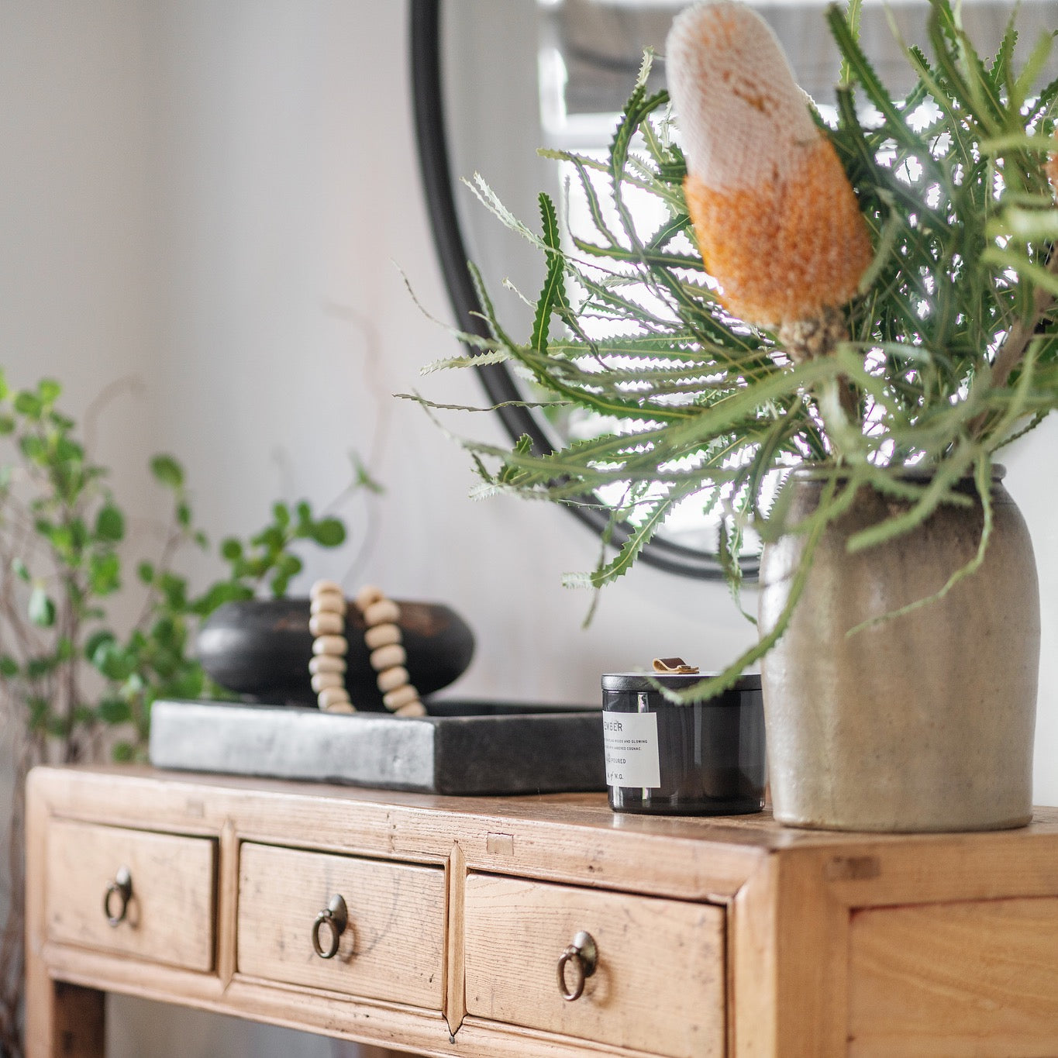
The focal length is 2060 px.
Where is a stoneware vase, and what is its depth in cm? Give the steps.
Location: (903, 671)
Endpoints: (893, 829), (906, 506)
Apparent span = √((906 − 893)² + (829 − 506)²) = 323 px
Actual span ≈ 18.7 cm
Distance from the camera = focal length × actual span ÷ apparent span = 2060 × 18.7 ÷ 323 = 119.3 cm
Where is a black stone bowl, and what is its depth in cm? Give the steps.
Location: (284, 649)
Endpoints: (198, 649), (473, 649)
Apparent span = 473 − 198 = 275 px
Actual span ≈ 22.4 cm
Distance from the camera = focal length × actual span ÷ apparent span = 2060 × 22.4 ÷ 275 = 167.8 cm
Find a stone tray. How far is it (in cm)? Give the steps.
Location: (391, 745)
Endpoints: (153, 739), (600, 751)
Apparent span = √((600 − 153)² + (751 − 739)²) = 447 px
Actual span ≈ 32.6 cm
Distance from the camera = focal length × actual span ÷ apparent span = 2060 × 32.6 ÷ 447 = 150.2 cm
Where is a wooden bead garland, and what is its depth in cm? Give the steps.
Location: (374, 641)
Endpoints: (318, 581), (399, 715)
Apparent span = √((399 − 318)² + (715 − 581)²) = 157 px
Actual span ≈ 12.6 cm
Distance from the camera = focal length × actual span ÷ apparent span = 2060 × 12.6 ÷ 157 = 165.3 cm
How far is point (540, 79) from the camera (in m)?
1.821
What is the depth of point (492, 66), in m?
1.877
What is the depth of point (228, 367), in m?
2.248
